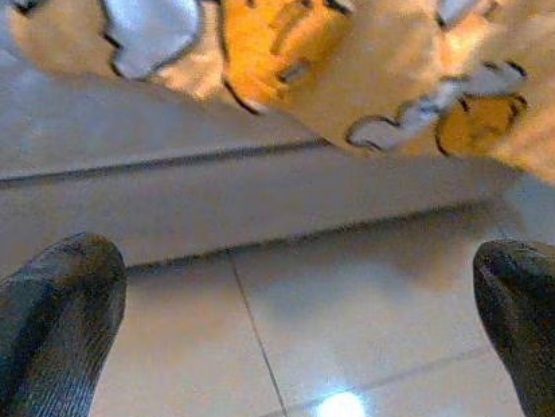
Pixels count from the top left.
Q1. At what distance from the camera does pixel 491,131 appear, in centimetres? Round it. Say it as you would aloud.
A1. Seventy-nine centimetres.

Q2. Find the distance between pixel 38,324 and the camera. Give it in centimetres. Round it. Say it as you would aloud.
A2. Seven centimetres.

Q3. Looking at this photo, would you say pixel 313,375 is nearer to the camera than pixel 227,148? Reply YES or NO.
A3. NO.

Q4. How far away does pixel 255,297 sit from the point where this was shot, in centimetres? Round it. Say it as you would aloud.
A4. Eighty-nine centimetres.

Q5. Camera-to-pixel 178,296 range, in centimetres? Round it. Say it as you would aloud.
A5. Eighty-six centimetres.

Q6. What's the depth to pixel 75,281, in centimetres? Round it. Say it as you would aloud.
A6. Eight centimetres.

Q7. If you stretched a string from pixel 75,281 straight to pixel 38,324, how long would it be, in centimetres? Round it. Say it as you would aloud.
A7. One centimetre.

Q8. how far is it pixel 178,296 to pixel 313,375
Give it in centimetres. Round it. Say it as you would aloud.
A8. Twenty-five centimetres.

